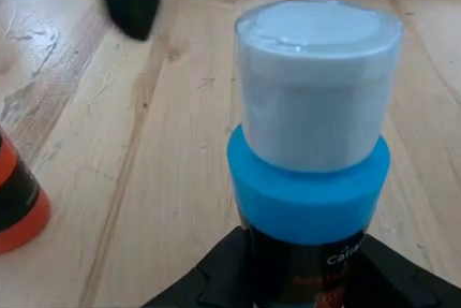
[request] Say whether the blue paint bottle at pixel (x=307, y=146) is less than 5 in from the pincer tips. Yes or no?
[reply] Yes.
